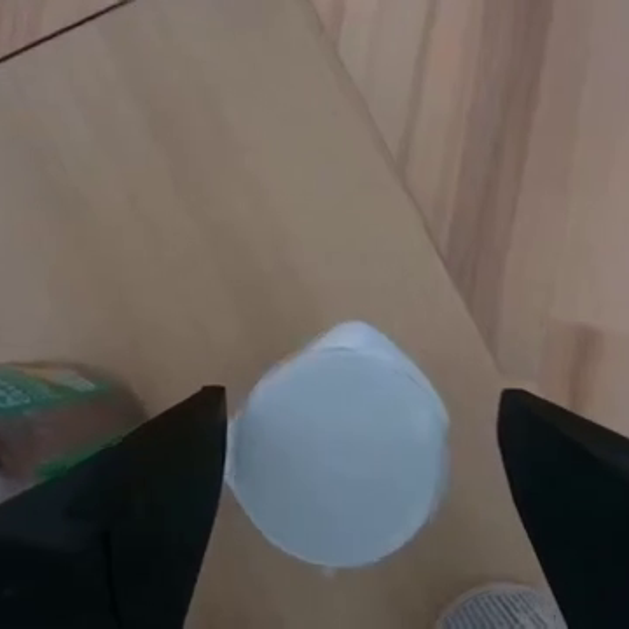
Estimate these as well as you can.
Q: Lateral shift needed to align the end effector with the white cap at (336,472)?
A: 0.8 cm left
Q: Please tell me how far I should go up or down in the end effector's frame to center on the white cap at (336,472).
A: 0.6 cm down
